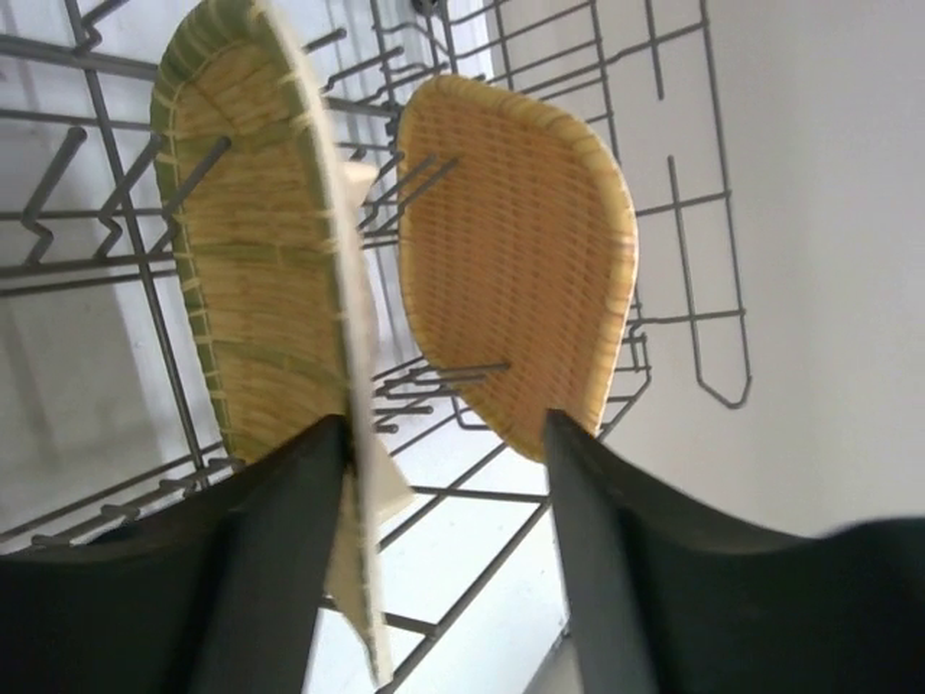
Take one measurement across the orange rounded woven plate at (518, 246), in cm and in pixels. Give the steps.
Real size ~ 20.1 cm
Edges: (518, 94), (518, 450)
Size in the image = 450 - 94 = 356 px
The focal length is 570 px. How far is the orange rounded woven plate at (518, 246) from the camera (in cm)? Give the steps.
Distance = focal length * real size / size in the image = 570 * 20.1 / 356 = 32.2 cm
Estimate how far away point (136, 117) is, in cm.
28.2
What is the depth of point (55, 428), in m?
0.247
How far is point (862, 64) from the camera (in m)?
0.506
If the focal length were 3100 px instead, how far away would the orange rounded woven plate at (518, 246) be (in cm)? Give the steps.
Distance = focal length * real size / size in the image = 3100 * 20.1 / 356 = 175.0 cm
